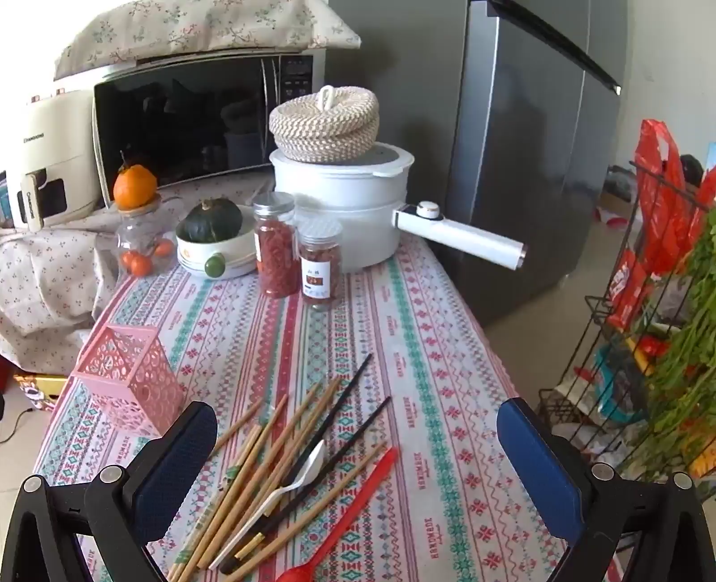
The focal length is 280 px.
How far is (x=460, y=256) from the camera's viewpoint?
664 mm

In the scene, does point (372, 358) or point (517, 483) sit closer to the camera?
point (517, 483)

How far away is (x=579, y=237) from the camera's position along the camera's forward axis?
1040 mm

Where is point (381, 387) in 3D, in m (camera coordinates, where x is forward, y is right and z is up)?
(0.367, 0.027, -0.109)

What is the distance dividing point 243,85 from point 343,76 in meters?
0.303

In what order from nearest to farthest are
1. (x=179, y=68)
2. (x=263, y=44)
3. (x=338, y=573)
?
(x=338, y=573) < (x=179, y=68) < (x=263, y=44)

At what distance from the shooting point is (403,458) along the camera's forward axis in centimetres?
28.9

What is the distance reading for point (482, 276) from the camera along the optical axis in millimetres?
735

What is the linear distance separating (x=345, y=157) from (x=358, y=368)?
0.978 ft

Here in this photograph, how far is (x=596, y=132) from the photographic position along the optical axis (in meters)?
0.785

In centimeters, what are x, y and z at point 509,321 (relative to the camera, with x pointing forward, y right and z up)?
(94.5, 46.6, -9.1)

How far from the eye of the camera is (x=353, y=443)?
0.305 meters

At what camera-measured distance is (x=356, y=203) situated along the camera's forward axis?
1.566ft

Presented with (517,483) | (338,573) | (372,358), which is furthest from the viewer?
(372,358)

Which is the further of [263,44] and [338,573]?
[263,44]

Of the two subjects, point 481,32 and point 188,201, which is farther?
point 188,201

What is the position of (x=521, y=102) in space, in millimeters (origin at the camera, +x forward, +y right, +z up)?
(533, 329, 384)

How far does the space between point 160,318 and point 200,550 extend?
0.361 meters

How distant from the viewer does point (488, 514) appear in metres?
0.228

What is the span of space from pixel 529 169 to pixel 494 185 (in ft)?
0.462

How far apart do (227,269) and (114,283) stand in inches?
13.10

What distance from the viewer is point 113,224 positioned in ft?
1.848

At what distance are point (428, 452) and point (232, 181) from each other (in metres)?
0.645
